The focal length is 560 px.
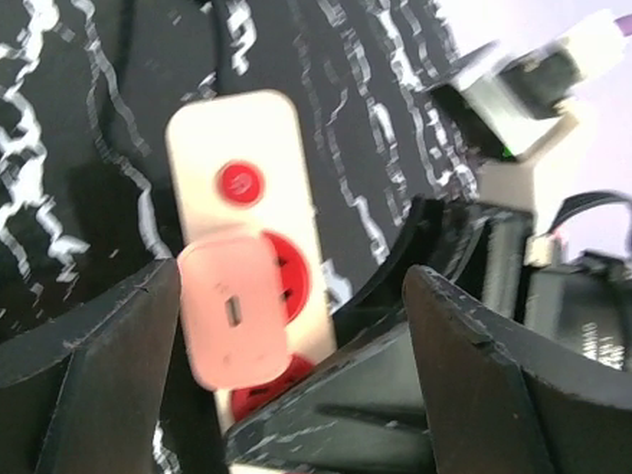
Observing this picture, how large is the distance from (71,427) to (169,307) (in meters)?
0.061

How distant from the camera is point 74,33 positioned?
217 mm

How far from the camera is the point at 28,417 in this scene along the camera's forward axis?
0.067 metres

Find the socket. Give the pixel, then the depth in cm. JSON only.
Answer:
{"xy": [213, 134], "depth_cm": 18.8}

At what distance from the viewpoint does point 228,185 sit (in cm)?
19.0

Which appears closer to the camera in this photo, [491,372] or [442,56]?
[491,372]

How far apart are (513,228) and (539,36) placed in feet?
1.247

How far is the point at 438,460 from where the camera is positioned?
4.88 inches

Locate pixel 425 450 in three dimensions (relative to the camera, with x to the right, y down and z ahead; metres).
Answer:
(0.037, 0.073, 0.197)

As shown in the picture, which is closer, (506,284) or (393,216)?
(506,284)

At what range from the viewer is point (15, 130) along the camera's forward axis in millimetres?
195

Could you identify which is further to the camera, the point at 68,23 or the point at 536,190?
the point at 68,23

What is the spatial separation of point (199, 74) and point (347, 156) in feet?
0.363

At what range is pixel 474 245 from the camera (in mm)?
178

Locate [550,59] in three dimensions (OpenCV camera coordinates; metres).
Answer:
(0.078, -0.059, 0.184)

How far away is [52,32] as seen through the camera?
210 millimetres

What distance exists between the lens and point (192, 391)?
23.4cm

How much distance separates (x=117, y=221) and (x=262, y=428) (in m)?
0.097
